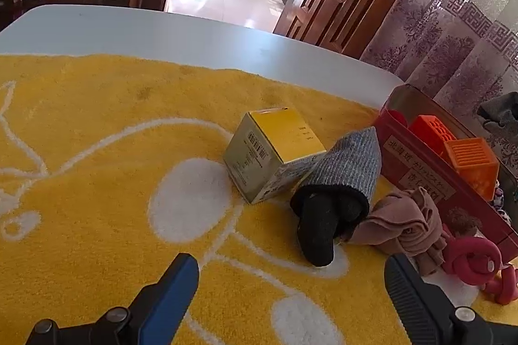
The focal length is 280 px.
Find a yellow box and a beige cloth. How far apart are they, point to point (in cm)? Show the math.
Yellow box: pixel (272, 150), depth: about 17.3 cm
Beige cloth: pixel (402, 224), depth: about 18.5 cm
Offset in the image plane: about 10.1 cm
Depth offset = 18.5 - 17.3 = 1.2 cm
Distance = sqrt(offset in the image plane^2 + depth offset^2) = sqrt(10.1^2 + 1.2^2) = 10.2 cm
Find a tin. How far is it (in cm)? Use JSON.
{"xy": [421, 169], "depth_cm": 27.3}
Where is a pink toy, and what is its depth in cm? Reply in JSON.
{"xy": [476, 261], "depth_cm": 21.9}
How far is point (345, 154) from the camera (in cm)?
21.2
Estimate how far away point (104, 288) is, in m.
0.125
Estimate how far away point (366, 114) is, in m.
0.379
